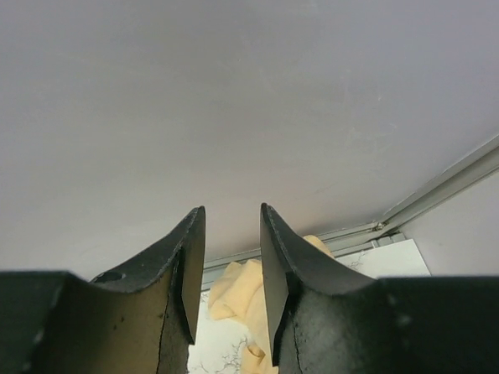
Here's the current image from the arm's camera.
the cloth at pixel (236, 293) lateral offset from jaws (centimetres)	right by 0.4
gripper advance needed to reach the cloth (centimetres)	9.2
